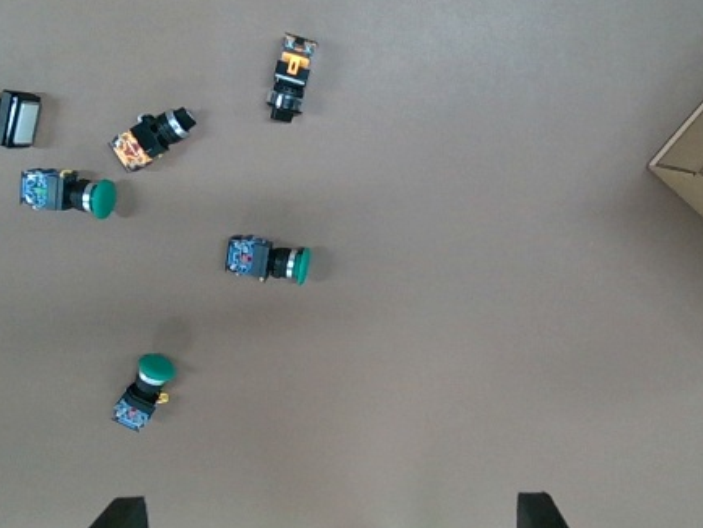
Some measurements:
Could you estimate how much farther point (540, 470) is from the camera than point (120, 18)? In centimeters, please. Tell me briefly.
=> 12.2 centimetres farther.
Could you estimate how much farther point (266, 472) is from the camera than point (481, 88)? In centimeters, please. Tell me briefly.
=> 10.7 centimetres farther.
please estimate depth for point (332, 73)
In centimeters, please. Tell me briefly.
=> Approximately 59.4 centimetres.
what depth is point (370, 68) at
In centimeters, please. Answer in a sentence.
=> Its depth is about 59.3 centimetres.
